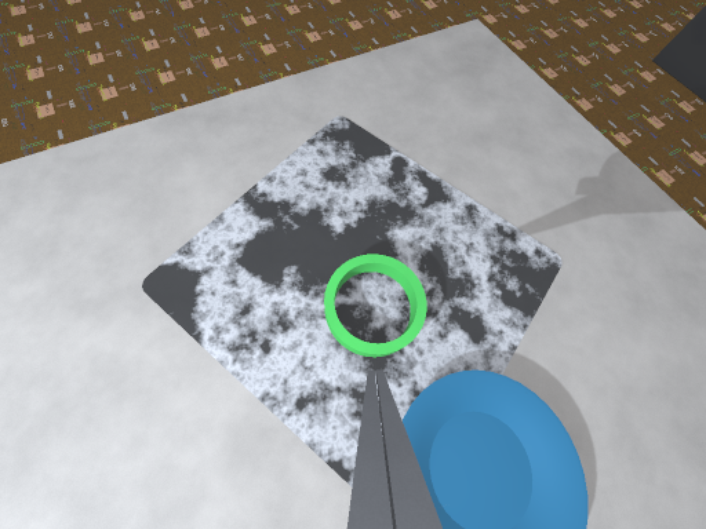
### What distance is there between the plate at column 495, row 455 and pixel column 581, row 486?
6.2 cm

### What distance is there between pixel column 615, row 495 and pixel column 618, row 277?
20.8 cm

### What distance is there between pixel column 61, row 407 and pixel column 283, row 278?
20.7 cm

